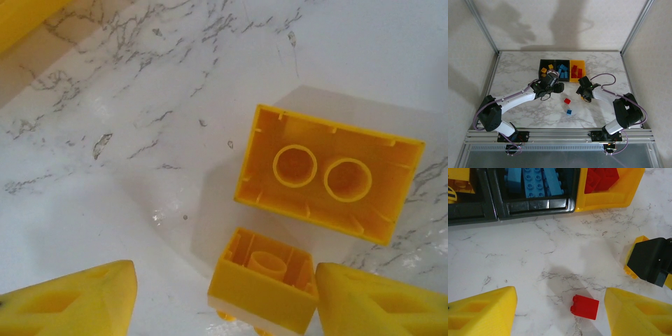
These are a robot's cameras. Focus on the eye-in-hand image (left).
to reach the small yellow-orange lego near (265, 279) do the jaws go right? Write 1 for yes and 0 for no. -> 1
